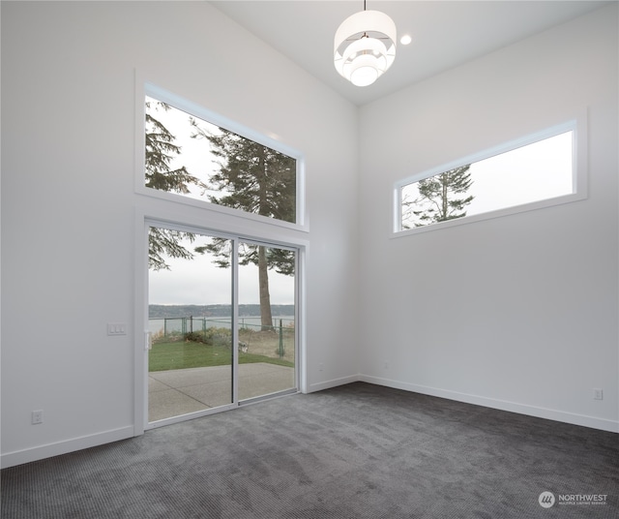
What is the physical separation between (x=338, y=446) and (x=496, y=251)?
304 cm

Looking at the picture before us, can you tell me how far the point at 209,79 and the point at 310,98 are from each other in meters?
1.76

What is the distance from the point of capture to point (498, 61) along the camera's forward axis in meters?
4.71

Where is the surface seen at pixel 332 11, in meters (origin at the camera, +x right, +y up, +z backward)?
(0.26, 2.88, -4.18)

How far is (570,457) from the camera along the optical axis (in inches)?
119

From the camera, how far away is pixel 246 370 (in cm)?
454

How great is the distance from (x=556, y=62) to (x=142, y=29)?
4.63 m

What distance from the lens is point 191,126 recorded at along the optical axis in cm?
424

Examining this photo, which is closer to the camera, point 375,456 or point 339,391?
point 375,456

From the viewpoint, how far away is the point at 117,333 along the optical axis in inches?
133

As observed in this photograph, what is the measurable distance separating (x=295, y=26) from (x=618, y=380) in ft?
17.5

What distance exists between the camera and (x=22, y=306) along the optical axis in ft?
9.46

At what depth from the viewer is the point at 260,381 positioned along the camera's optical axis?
473cm

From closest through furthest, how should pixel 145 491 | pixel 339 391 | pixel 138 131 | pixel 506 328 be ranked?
pixel 145 491
pixel 138 131
pixel 506 328
pixel 339 391

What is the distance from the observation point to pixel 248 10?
429 cm

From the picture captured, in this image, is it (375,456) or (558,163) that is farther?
(558,163)

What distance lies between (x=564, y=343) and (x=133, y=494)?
4308mm

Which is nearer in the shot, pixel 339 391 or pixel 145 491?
pixel 145 491

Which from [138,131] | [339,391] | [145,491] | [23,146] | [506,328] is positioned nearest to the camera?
[145,491]

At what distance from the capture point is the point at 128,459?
9.64ft

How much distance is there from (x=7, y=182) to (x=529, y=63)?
563 cm

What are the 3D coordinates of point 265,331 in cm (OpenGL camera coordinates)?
(-59, -97, -487)

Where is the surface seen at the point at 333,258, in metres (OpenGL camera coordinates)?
(0.37, 0.02, -5.69)
